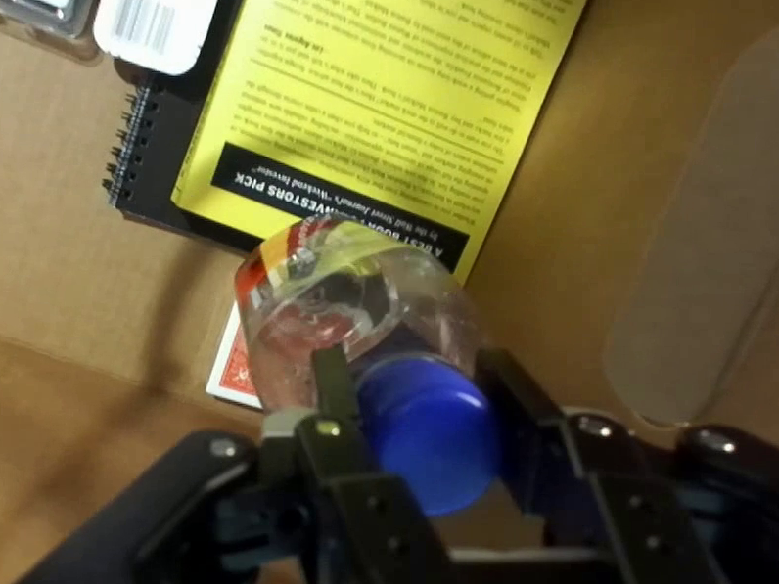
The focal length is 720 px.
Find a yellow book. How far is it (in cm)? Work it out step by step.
Location: (387, 71)
Opposite edges: (232, 36), (524, 143)
Size in pixels = √((524 - 232)² + (143 - 36)²) = 311 px
Actual size ≈ 13.8 cm
Depth = focal length × actual size / size in pixels = 720 × 13.8 / 311 = 31.9 cm
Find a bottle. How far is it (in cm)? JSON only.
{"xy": [378, 318], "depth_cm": 18.6}
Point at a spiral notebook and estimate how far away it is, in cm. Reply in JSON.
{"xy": [164, 106], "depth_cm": 32.9}
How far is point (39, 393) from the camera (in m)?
0.32
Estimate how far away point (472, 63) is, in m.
0.31
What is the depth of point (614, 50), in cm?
28.3
